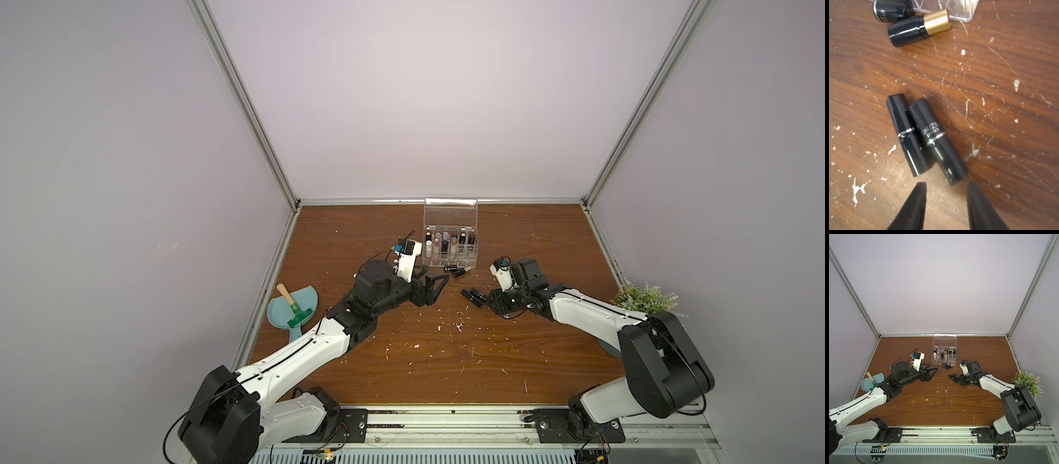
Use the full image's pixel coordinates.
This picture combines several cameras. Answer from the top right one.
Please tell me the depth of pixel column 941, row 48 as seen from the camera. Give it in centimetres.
Roughly 14.4 centimetres
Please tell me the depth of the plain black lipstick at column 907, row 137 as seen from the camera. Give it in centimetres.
Roughly 12.4 centimetres
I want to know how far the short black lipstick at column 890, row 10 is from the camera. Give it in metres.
Roughly 0.139 metres
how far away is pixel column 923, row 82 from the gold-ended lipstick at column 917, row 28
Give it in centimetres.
Roughly 5.2 centimetres
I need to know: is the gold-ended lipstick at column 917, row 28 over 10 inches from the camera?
No
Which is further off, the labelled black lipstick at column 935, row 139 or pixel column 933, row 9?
Pixel column 933, row 9
